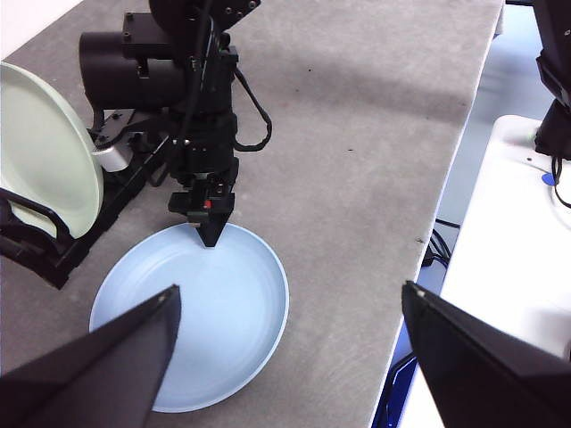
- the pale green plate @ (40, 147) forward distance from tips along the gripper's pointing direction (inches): 13.2
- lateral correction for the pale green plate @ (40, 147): left
